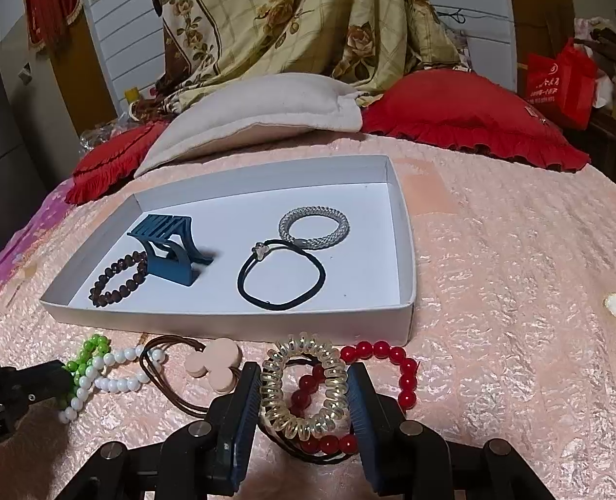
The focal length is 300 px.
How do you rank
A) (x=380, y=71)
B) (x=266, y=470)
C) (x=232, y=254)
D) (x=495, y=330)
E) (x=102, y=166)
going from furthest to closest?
(x=380, y=71) > (x=102, y=166) > (x=232, y=254) > (x=495, y=330) > (x=266, y=470)

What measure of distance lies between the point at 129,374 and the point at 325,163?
268 millimetres

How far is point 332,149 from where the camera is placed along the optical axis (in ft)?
1.345

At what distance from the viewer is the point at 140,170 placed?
506 mm

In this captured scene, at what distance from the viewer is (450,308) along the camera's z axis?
0.170 m

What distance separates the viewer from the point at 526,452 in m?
0.090

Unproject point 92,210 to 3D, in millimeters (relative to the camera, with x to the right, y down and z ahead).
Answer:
(-415, -94, 476)

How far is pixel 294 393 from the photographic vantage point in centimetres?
14.2

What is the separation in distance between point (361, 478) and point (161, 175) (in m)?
0.524

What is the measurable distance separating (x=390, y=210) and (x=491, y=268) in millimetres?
108

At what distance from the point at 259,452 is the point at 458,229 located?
0.724 feet

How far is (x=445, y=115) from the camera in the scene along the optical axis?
1.288 feet

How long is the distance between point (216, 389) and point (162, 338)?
0.061m

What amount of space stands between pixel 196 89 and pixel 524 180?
0.983 meters

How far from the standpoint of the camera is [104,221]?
318mm

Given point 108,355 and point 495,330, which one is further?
point 108,355

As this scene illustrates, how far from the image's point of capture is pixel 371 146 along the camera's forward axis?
40.1cm

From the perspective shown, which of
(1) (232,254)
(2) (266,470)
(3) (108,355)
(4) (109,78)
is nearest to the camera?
(2) (266,470)

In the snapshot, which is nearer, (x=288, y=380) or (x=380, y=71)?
(x=288, y=380)

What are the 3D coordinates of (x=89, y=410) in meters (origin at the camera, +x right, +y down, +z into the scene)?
(-0.152, 0.105, 0.145)

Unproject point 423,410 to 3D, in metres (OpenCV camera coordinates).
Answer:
(0.058, 0.076, 0.123)

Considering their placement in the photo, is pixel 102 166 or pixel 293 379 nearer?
pixel 293 379

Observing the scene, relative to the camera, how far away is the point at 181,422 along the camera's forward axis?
0.450 feet
